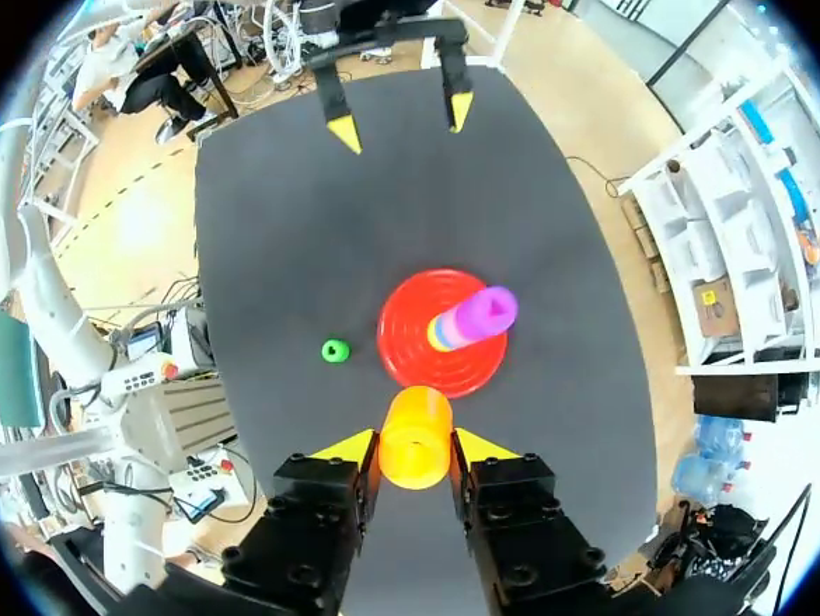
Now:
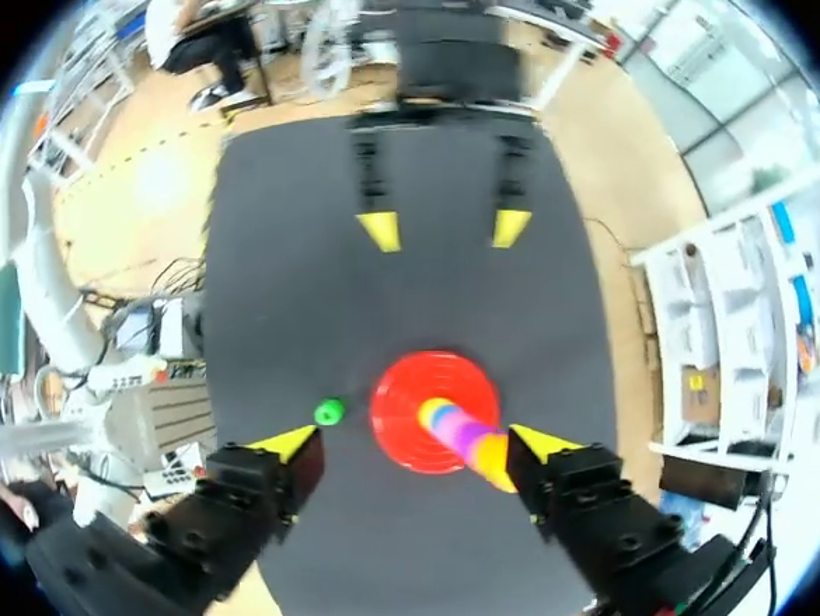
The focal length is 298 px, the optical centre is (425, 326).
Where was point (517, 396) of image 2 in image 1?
[525, 303]
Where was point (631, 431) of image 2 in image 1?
[655, 358]
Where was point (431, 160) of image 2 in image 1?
[392, 110]
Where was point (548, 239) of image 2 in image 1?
[520, 155]
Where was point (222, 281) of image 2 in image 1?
[216, 259]
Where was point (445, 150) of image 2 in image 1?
[404, 100]
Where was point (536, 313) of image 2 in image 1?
[524, 221]
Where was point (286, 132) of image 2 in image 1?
[254, 119]
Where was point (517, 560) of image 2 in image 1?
[566, 489]
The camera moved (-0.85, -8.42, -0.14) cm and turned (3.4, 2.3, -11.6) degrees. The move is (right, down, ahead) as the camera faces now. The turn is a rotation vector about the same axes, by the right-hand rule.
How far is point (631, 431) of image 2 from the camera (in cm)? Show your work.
Match in image 1: (655, 358)
Lens distortion: too large to triangulate
Depth ≈ 119.8 cm
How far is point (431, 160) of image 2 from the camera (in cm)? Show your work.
Match in image 1: (392, 110)
Lens distortion: too large to triangulate
Depth ≈ 44.2 cm
